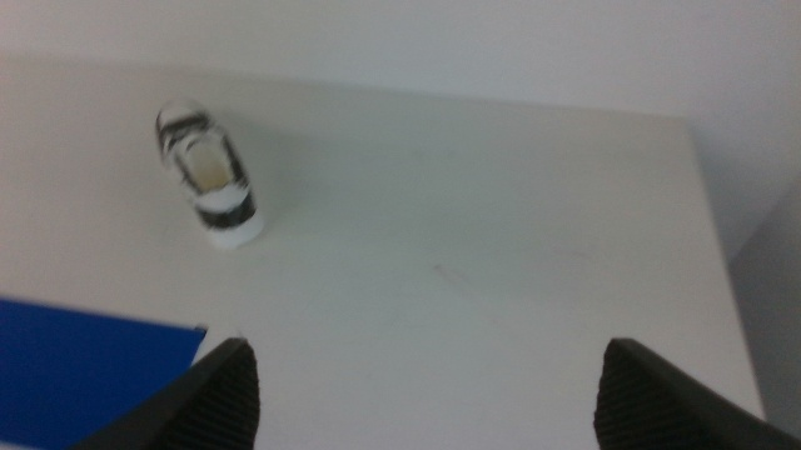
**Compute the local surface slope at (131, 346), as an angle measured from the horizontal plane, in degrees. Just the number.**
1

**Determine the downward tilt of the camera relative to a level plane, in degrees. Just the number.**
52

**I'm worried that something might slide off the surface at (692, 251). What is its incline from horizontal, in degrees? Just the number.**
0

